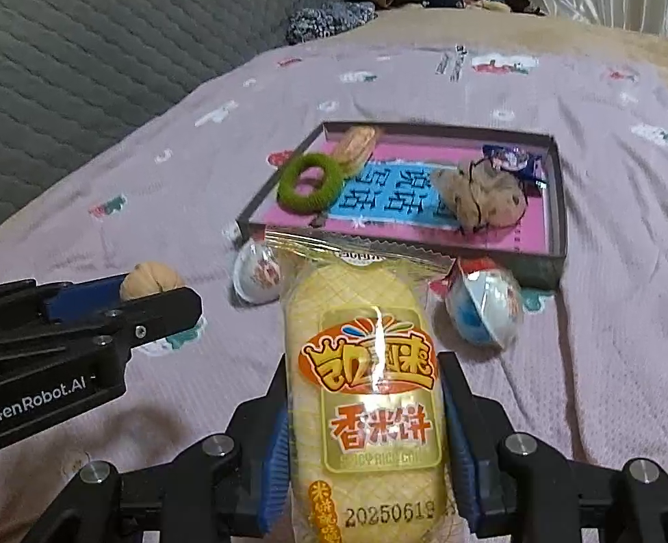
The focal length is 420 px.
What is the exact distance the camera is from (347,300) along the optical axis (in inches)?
4.18

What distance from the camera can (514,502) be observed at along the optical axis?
0.061 metres

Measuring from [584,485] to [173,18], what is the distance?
3.639 ft

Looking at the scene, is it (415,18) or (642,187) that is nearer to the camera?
(642,187)

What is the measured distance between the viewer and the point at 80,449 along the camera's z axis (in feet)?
0.834

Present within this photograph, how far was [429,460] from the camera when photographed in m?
0.084

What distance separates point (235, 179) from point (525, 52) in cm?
73.6

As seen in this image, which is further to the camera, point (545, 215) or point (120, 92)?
point (120, 92)

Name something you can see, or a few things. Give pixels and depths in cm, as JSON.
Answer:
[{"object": "grey quilted headboard", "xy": [54, 4], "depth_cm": 55.9}, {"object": "yellow rice-cracker packet", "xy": [369, 394], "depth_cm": 9.3}]

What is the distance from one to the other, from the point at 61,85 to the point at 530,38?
1.161m

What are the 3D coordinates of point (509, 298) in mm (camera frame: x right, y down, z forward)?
(114, 19, 258)

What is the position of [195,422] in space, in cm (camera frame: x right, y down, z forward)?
(-9.7, 10.3, 26.6)

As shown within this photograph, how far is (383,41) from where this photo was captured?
1.031 meters

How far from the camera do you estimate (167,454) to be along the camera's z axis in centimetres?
24.6

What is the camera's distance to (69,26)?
1.983 feet

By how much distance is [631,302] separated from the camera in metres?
0.272

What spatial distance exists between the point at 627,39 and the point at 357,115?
112.2cm

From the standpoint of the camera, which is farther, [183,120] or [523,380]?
[183,120]
